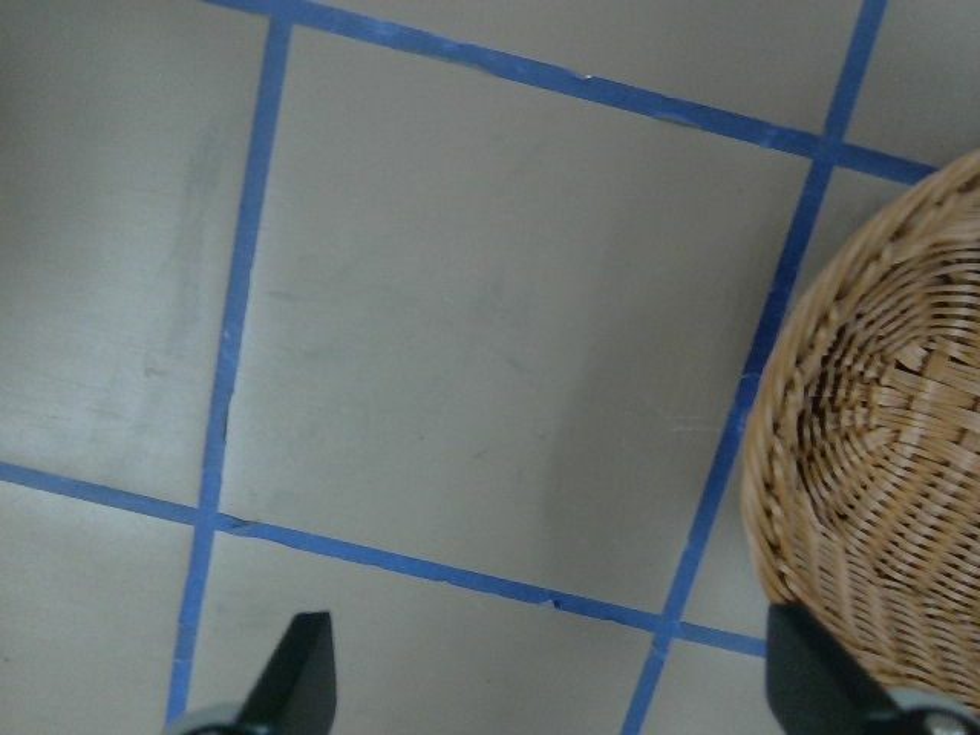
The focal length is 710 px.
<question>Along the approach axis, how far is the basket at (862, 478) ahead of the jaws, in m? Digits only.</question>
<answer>0.168</answer>
